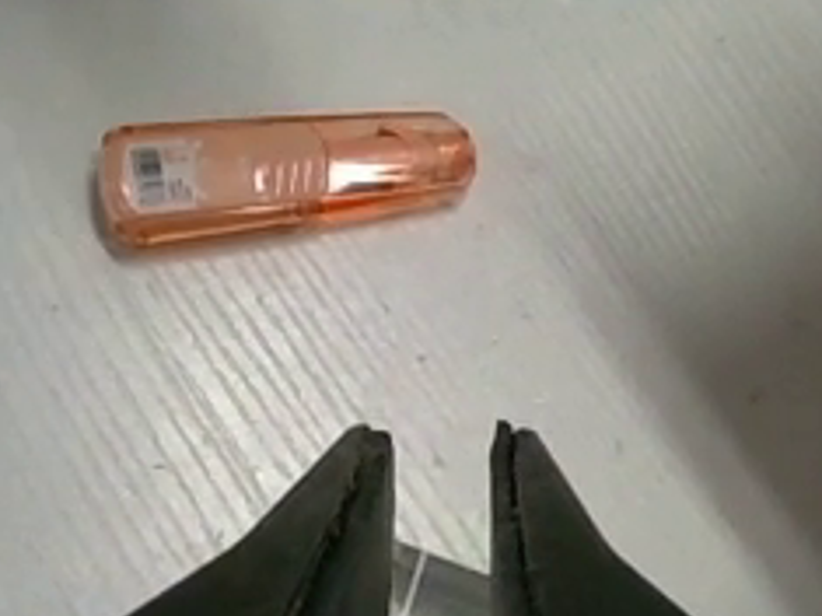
(1) Say someone nudges the orange highlighter @ (183, 183) straight toward the middle of the picture. Would it slide left or right?
Solution: right
(2) If the camera were level and pointing due north, would the orange highlighter @ (183, 183) be toward the west or east?
Solution: west
